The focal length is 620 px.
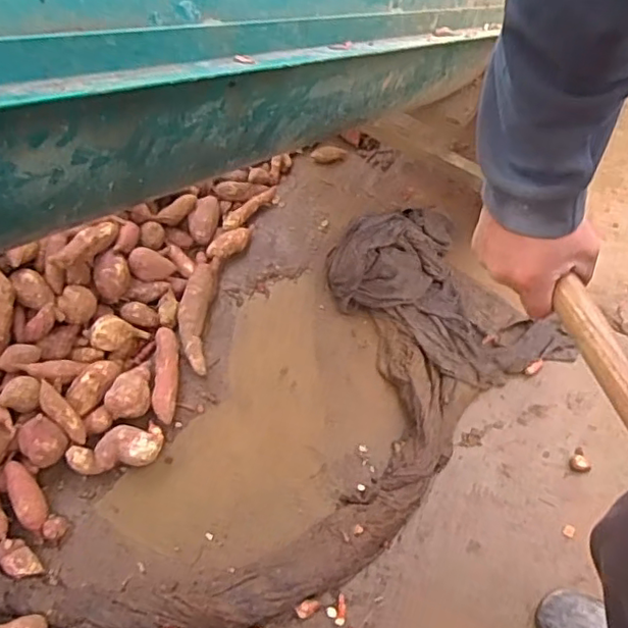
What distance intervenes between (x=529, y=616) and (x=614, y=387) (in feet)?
2.615

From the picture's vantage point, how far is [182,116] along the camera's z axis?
2.130 feet

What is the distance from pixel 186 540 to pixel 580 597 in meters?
0.735

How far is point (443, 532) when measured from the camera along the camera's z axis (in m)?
1.214

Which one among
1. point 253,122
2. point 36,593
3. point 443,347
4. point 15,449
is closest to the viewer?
point 253,122

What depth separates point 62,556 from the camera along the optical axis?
1221mm

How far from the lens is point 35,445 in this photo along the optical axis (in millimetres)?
1255

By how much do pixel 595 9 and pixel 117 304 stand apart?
4.315ft

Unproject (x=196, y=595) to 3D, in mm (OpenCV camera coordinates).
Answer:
(-213, 509, 1123)

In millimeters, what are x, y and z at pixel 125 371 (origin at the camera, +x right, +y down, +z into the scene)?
(-422, 129, 1394)

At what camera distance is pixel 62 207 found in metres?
0.613

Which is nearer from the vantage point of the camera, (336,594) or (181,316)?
(336,594)

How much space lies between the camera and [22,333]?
1.358m

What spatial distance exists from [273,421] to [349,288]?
0.371 meters

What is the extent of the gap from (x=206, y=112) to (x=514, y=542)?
980 mm

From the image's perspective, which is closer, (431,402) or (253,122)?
(253,122)

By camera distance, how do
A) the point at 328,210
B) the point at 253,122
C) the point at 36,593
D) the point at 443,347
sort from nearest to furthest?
the point at 253,122 → the point at 36,593 → the point at 443,347 → the point at 328,210

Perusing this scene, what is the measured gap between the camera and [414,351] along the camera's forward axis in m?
1.397

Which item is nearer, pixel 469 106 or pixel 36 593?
pixel 36 593

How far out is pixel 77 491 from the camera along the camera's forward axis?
4.249 feet

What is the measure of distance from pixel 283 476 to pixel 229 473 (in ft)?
0.383

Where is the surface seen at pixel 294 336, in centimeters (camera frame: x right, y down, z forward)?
(-4.8, 5.5, 149.9)

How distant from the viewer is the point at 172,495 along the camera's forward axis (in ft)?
4.234
